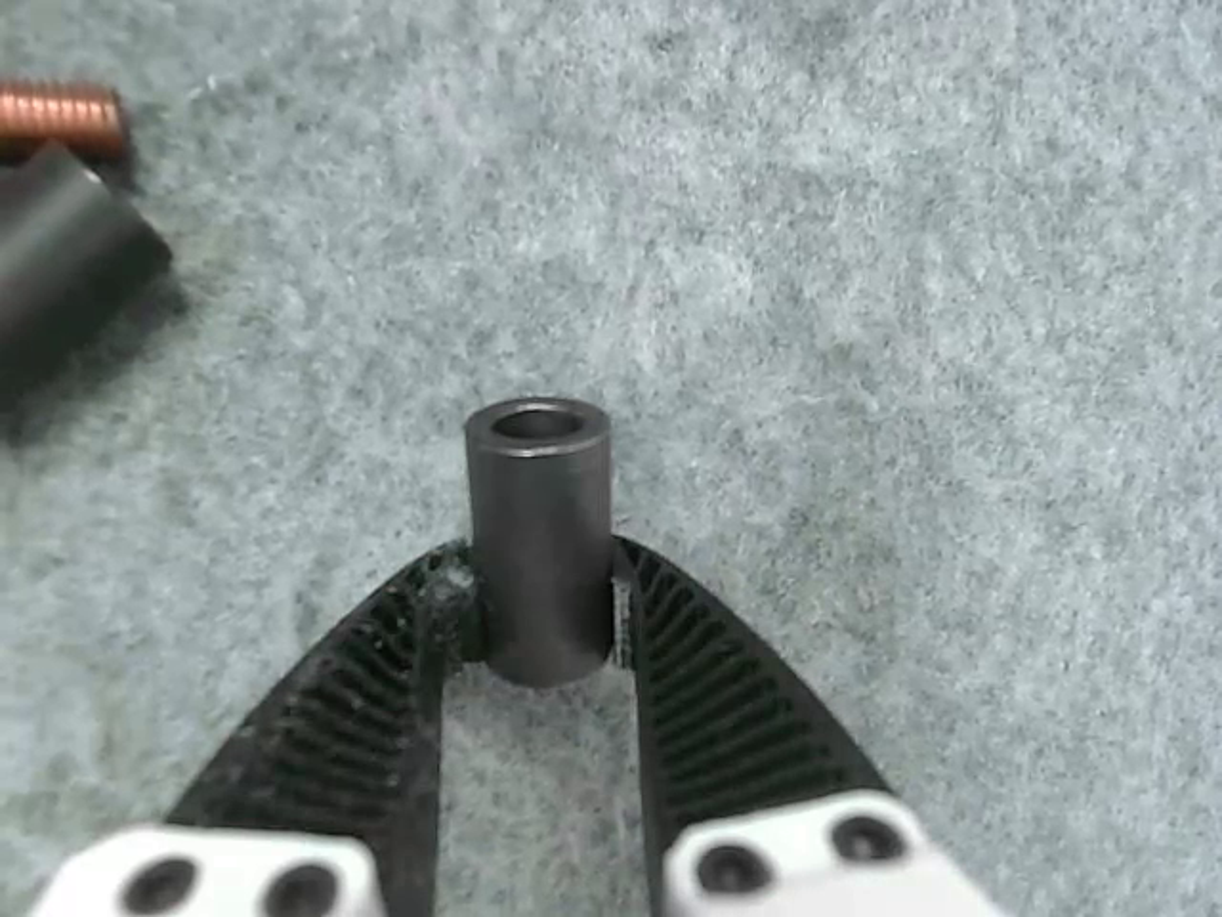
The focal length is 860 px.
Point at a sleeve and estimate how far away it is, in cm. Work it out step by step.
Location: (543, 526)
Edge pixels: (535, 397), (551, 687)
Span in pixels = √((551 - 535)² + (687 - 397)²) = 290 px
Physical span ≈ 4.0 cm
Distance from the camera = focal length · physical span / span in pixels = 860 · 4.0 / 290 = 11.9 cm
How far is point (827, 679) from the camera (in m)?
0.157
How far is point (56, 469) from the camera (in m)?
0.111
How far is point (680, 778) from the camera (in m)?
0.087
